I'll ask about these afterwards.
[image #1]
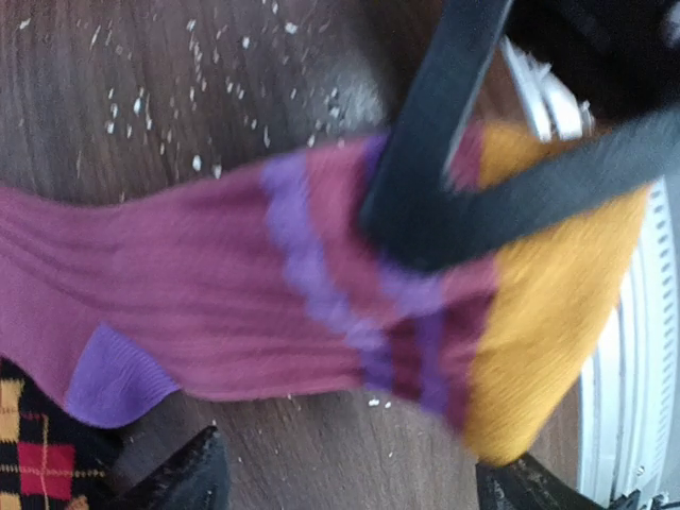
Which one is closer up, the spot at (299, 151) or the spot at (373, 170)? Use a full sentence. Looking at the spot at (299, 151) and the spot at (373, 170), what sits nearer the lens is the spot at (373, 170).
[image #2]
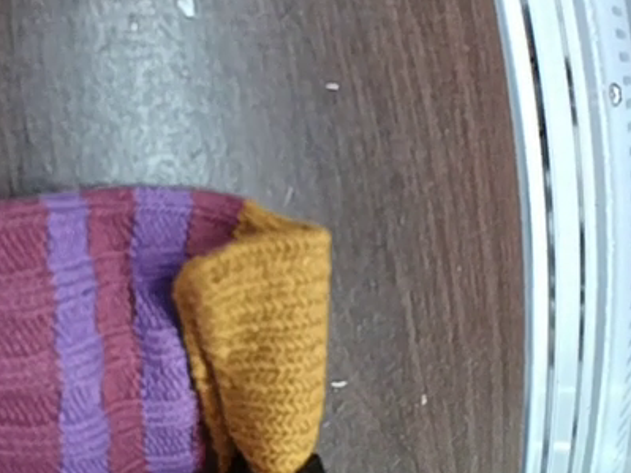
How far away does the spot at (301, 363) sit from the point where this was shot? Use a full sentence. The range from the camera to the spot at (301, 363) is 8.0 centimetres.
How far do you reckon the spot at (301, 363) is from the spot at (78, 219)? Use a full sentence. The segment joining the spot at (301, 363) and the spot at (78, 219) has a length of 3.9 centimetres.
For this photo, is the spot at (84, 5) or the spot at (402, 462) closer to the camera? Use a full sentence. Between the spot at (84, 5) and the spot at (402, 462), the one more in the foreground is the spot at (84, 5).
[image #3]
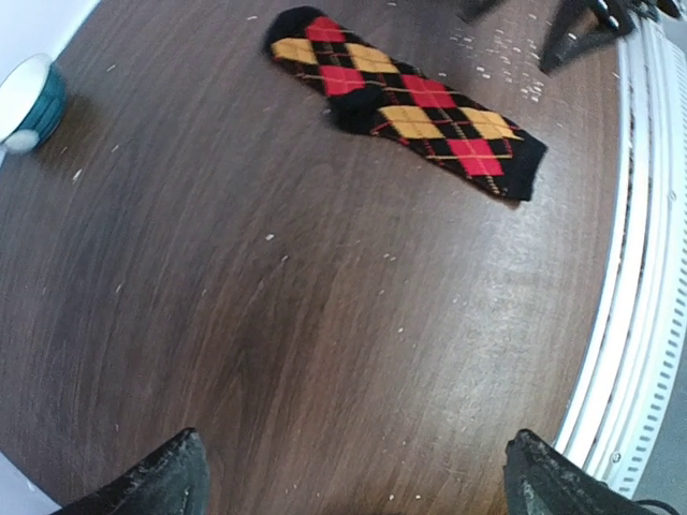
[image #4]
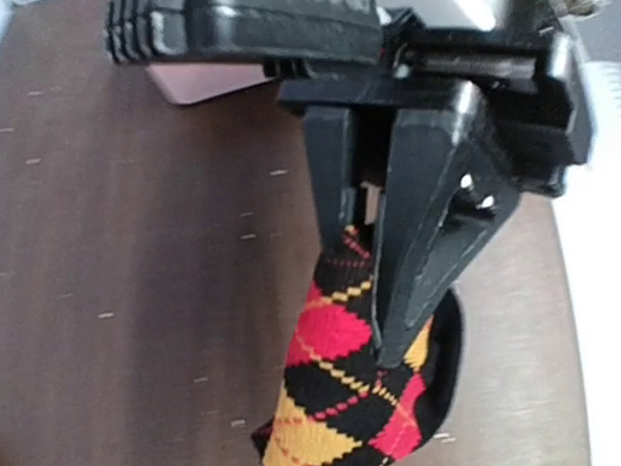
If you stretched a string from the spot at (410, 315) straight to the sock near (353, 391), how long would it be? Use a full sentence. Between the spot at (410, 315) and the sock near (353, 391), the distance is 3.2 centimetres.
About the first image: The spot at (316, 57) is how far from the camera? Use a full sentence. Looking through the camera, the spot at (316, 57) is about 14.1 centimetres away.
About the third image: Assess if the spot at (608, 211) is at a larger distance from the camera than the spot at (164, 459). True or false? True.
